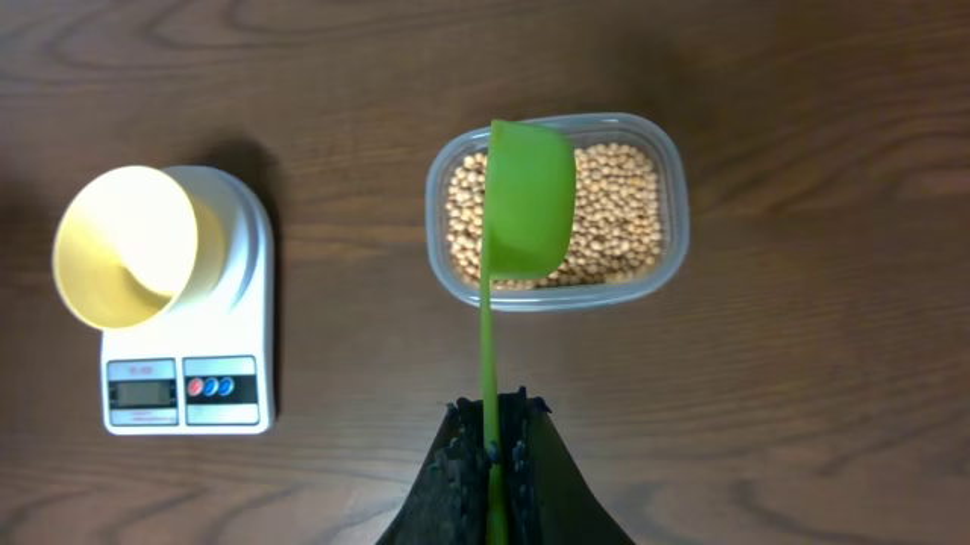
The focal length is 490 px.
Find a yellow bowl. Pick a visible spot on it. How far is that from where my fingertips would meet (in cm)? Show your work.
Where the fingertips would meet: pixel (479, 449), depth ≈ 9.5 cm
Yellow bowl: pixel (140, 241), depth ≈ 38.9 cm
Forward = object depth − fingertip depth = 38.9 − 9.5 = 29.4 cm
Right of the fingertips ≈ -27.1 cm
Down from the fingertips ≈ -5.7 cm
Distance = √(forward² + right² + down²) = √(29.4² + (-27.1)² + (-5.7)²) = 40.4 cm
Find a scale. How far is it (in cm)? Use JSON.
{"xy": [187, 364], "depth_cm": 39.5}
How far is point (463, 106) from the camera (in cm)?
40.4
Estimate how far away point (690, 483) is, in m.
0.33
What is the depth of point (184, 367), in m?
0.40
